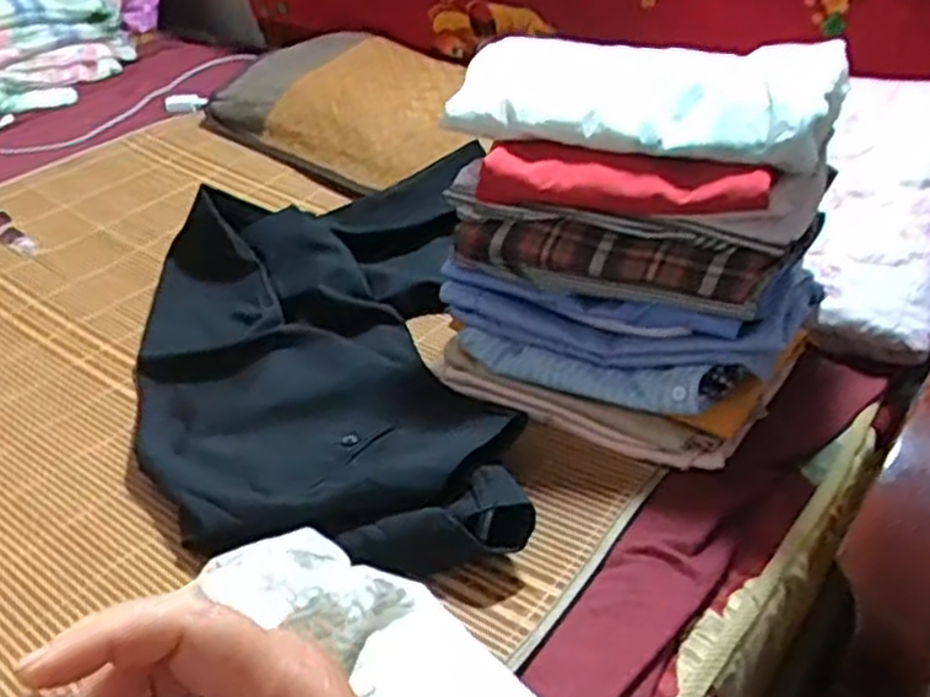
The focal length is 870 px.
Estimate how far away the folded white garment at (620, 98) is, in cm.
72.3
